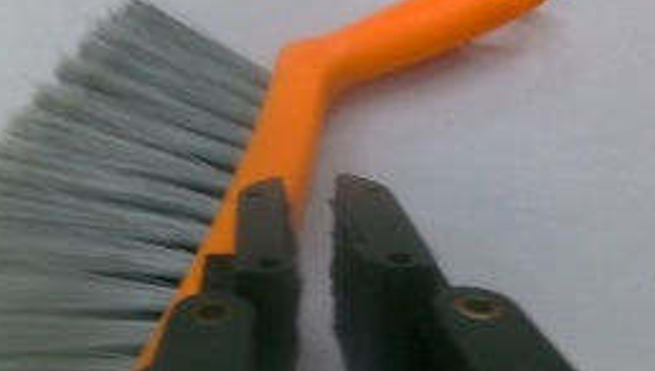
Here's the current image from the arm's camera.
1. Find the depth of the brush located at (105,217).
(A) 13 cm
(B) 9 cm
A
2. How far off is the spot at pixel (613,13) from whoever took this picture?
(A) 23 cm
(B) 48 cm
(C) 99 cm
A
3. Depth to the spot at pixel (630,21), please.
(A) 15 cm
(B) 33 cm
(C) 49 cm
(D) 23 cm
D
4. How far from the spot at pixel (613,13) is the brush located at (105,217)?
(A) 20 cm
(B) 31 cm
A
5. Less than 10 cm from the camera: is that where the spot at pixel (295,92) is?
(A) Yes
(B) No
B
6. the spot at pixel (125,1) or the spot at pixel (275,80) nearer to camera
(A) the spot at pixel (275,80)
(B) the spot at pixel (125,1)
A
